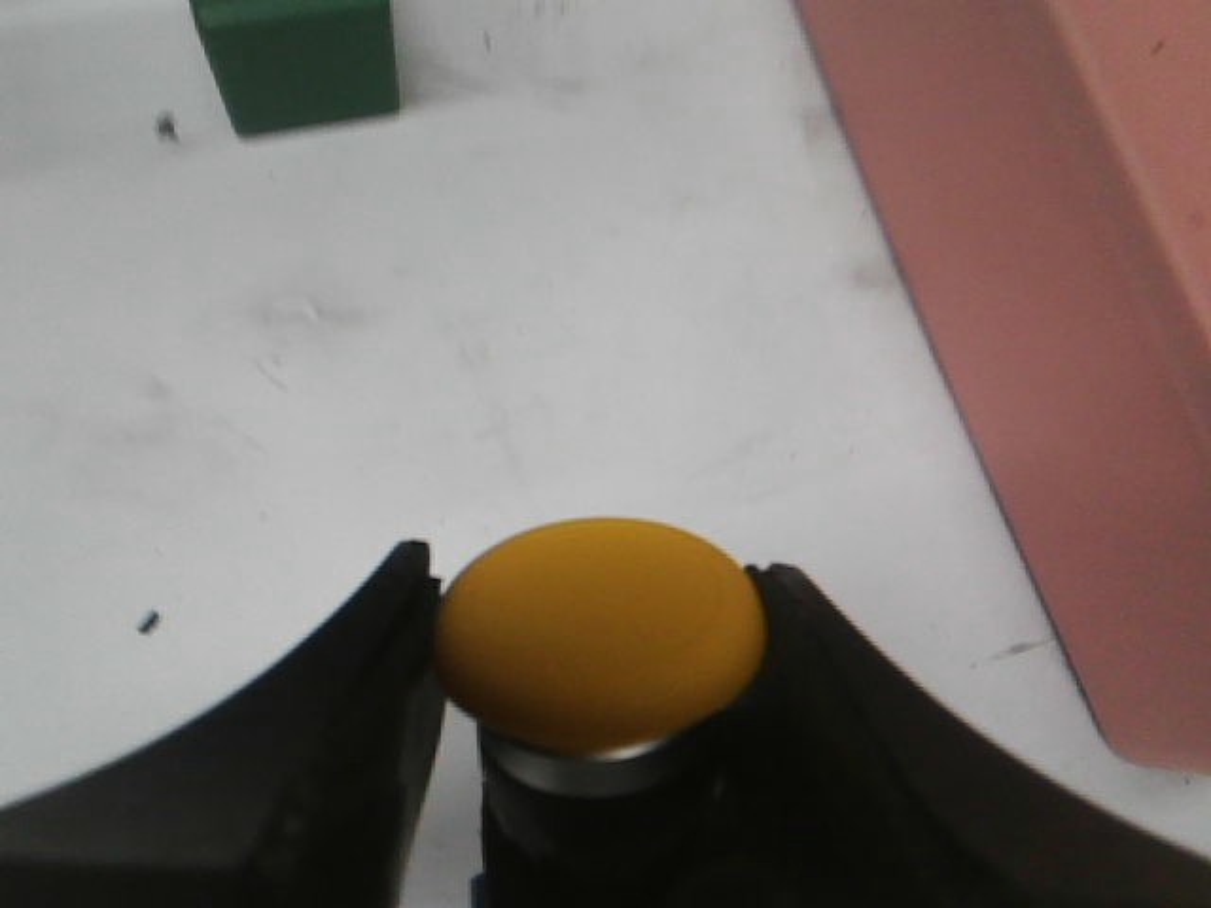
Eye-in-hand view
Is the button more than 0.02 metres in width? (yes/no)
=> yes
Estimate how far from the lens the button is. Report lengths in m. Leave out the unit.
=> 0.103
